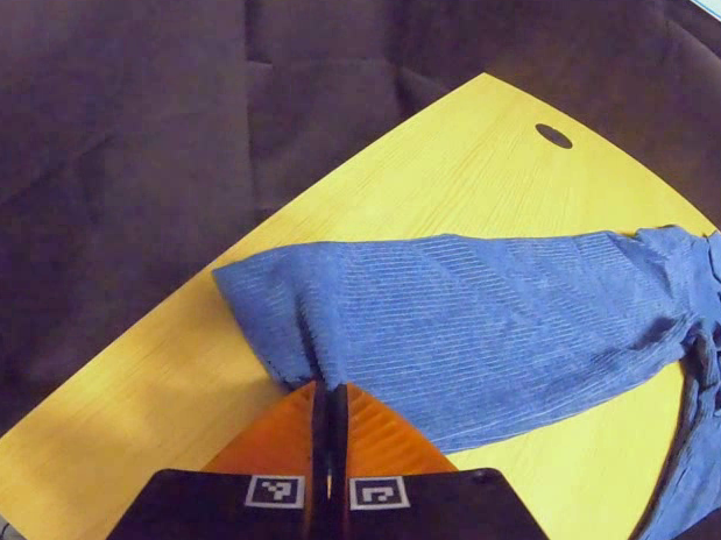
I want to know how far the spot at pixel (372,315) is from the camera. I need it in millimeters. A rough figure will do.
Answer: 194 millimeters.
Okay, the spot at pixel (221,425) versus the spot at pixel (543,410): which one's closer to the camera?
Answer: The spot at pixel (221,425).
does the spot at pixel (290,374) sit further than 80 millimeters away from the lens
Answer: Yes.
